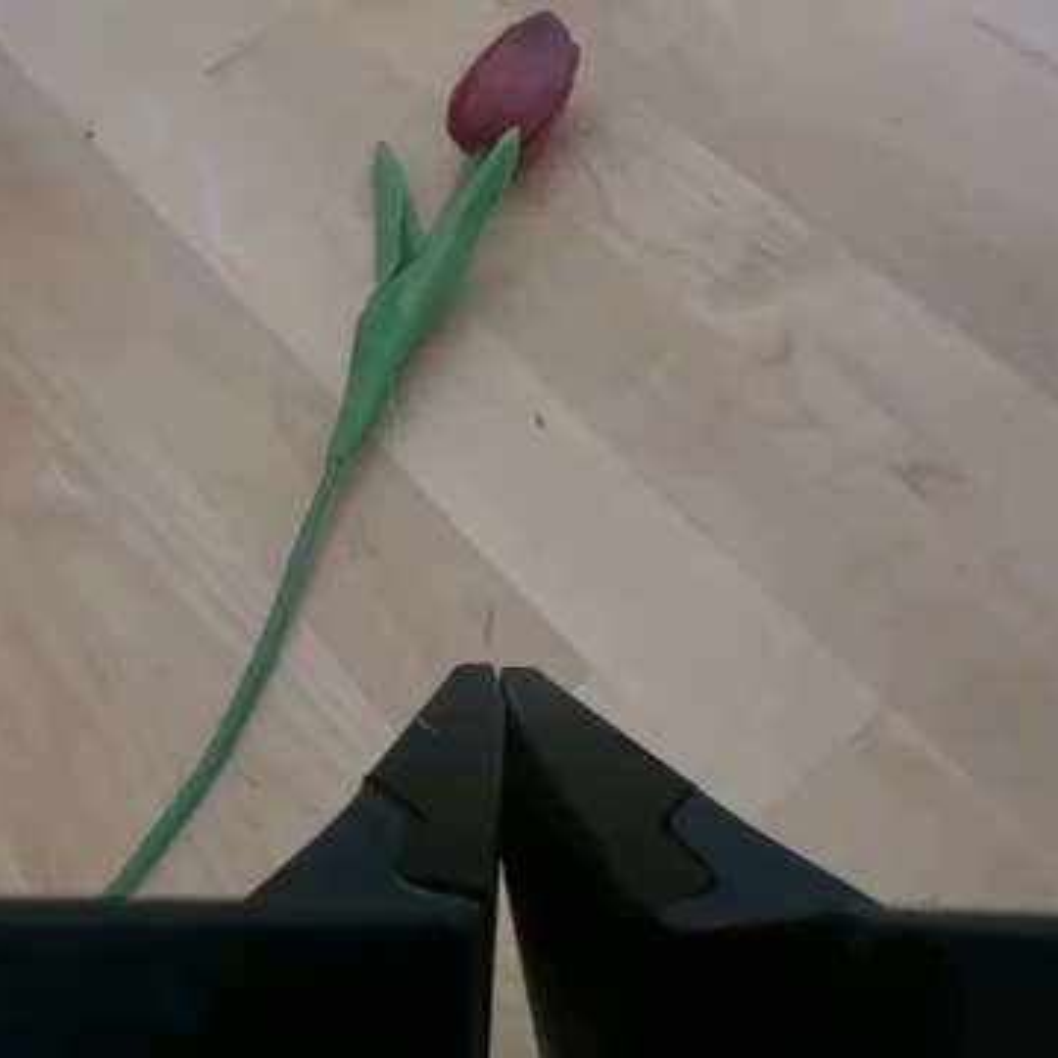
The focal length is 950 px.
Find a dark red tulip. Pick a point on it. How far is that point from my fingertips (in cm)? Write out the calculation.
Where the fingertips would meet: at (503, 695), depth ≈ 10.9 cm
Dark red tulip: at (509, 83), depth ≈ 27.8 cm
Forward = object depth − fingertip depth = 27.8 − 10.9 = 16.9 cm
Right of the fingertips ≈ 1.8 cm
Down from the fingertips ≈ -15.1 cm
Total distance = √(forward² + right² + down²) = √(16.9² + 1.8² + (-15.1)²) = 22.7 cm
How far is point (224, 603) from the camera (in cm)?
25.6
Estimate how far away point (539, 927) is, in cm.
8.5
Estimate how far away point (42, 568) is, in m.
0.267
